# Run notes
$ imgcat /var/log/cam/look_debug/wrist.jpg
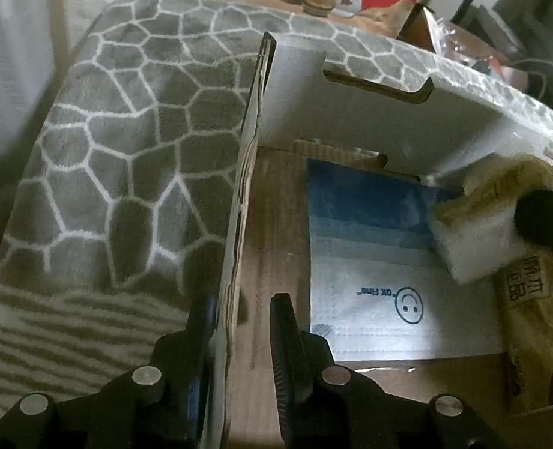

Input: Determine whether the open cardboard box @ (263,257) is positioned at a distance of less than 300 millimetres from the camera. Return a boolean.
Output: true
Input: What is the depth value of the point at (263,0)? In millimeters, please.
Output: 536 millimetres
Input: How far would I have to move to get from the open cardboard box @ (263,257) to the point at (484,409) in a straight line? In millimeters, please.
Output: 135 millimetres
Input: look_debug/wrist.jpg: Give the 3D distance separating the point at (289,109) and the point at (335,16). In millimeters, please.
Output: 513 millimetres
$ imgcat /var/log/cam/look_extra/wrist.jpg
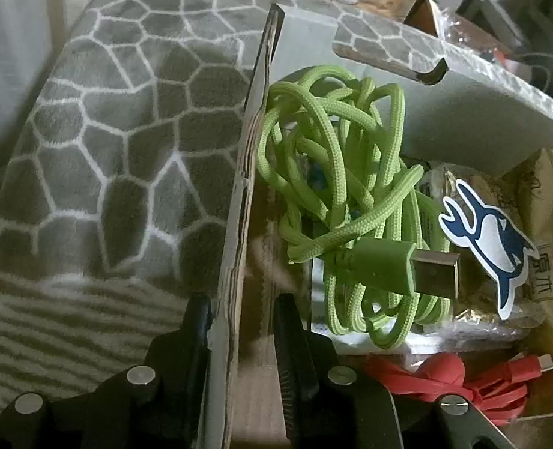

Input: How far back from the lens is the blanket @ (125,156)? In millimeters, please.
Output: 152 millimetres
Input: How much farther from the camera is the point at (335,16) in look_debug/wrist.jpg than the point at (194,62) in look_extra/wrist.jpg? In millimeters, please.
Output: 380 millimetres
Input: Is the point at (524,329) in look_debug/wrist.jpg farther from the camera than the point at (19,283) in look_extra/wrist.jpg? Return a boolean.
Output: true
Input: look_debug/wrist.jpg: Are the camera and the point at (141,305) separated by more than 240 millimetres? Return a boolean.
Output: false
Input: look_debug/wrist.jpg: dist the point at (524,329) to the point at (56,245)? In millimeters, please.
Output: 223 millimetres
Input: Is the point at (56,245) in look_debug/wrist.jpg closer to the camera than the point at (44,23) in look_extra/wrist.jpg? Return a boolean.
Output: true
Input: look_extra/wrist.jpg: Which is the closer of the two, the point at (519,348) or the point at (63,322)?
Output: the point at (63,322)
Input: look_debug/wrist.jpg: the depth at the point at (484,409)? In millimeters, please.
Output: 146 millimetres
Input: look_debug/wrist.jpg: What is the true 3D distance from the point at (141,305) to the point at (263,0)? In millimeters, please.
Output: 567 millimetres
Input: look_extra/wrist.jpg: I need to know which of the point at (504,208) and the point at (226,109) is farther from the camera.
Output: the point at (226,109)
